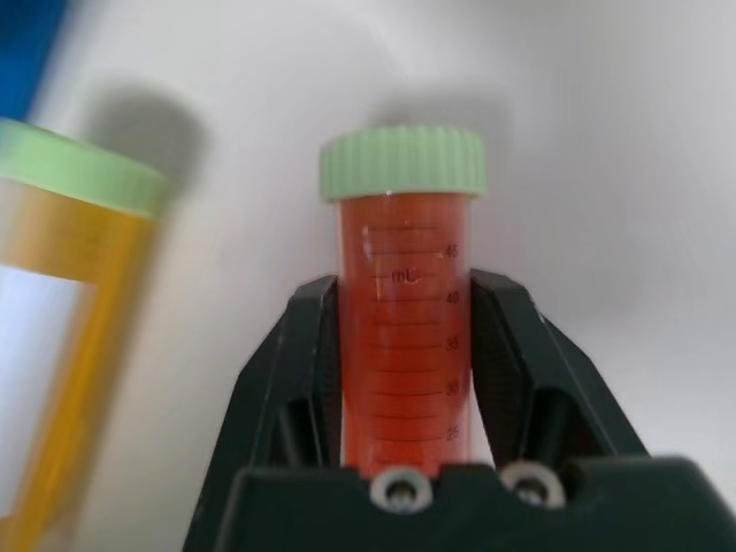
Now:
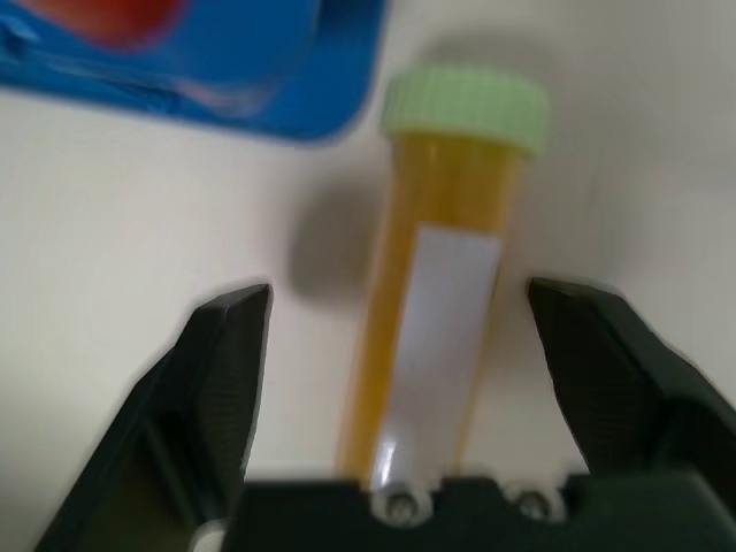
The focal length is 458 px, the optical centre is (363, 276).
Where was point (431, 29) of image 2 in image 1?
[105, 78]
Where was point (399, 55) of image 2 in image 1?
[73, 96]
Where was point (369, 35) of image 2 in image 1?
[42, 72]
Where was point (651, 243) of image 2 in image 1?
[275, 304]
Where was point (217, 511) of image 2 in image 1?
on the gripper
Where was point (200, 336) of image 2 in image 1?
on the gripper
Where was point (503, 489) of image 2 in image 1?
on the gripper
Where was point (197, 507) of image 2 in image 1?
on the gripper
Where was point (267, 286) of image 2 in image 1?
on the gripper
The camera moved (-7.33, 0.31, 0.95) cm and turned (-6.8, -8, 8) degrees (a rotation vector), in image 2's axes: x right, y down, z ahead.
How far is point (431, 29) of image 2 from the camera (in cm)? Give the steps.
In image 1: (105, 78)
Lens distortion: small
With the camera's turn undone = (105, 78) rotated by (6.8, 8, -8) degrees = (145, 61)
Disparity in x = 145 - 431 = -286 px
Pixels from centre = 145 - 363 = -218 px
Depth = (focal length * move right - pixels from centre * move ahead) / disparity = (458 * (-7.33) - (-218) * 0.95) / (-286) = (-3357.14 - (-207.1)) / (-286) = -3150.04 / (-286) = 11.0 cm
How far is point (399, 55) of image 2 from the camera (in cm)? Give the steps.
In image 1: (73, 96)
Lens distortion: small
With the camera's turn undone = (73, 96) rotated by (6.8, 8, -8) degrees = (120, 85)
Disparity in x = 120 - 399 = -279 px
Pixels from centre = 120 - 363 = -243 px
Depth = (focal length * move right - pixels from centre * move ahead) / disparity = (458 * (-7.33) - (-243) * 0.95) / (-279) = (-3357.14 - (-230.85)) / (-279) = -3126.29 / (-279) = 11.2 cm
